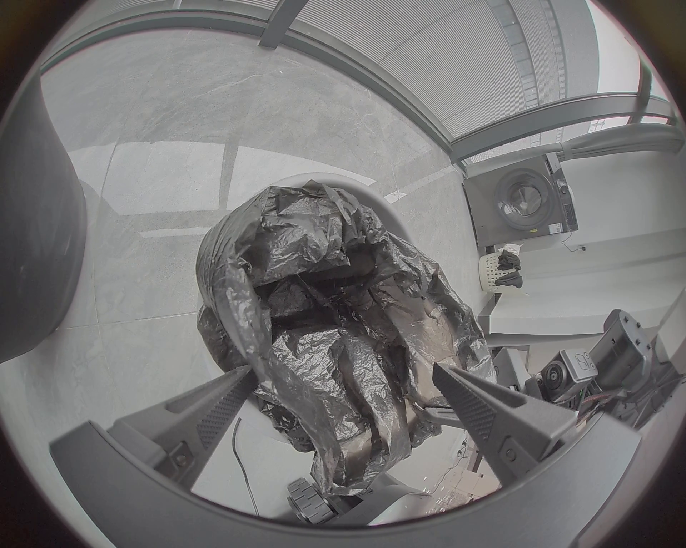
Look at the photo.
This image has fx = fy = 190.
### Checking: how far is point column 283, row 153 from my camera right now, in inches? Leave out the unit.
14.8

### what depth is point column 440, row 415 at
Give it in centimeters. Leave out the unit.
11.2

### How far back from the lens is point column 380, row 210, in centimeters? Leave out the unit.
18.3

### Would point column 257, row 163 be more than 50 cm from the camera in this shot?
No

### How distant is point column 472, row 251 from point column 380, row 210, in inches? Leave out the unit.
54.5

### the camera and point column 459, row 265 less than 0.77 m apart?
No

